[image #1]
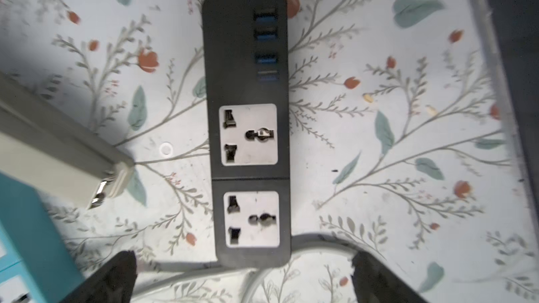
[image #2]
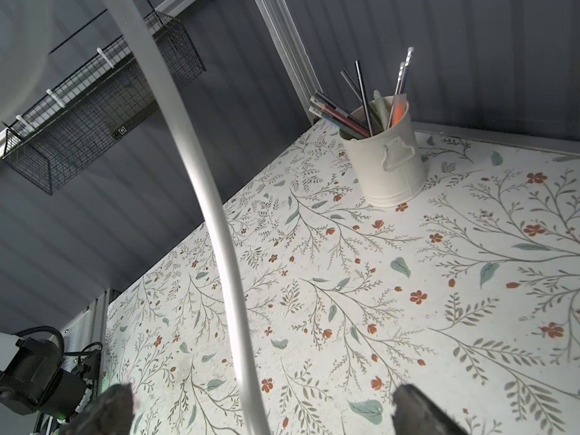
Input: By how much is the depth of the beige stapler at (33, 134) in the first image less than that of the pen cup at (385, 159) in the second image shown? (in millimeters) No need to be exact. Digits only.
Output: 238
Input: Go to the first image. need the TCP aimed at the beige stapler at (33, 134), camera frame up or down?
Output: up
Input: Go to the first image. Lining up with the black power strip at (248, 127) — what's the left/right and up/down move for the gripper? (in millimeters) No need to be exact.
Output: 0 right, 33 up
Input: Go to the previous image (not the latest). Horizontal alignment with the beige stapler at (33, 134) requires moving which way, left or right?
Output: left
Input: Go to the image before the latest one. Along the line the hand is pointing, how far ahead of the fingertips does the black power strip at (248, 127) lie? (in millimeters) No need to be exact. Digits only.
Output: 60
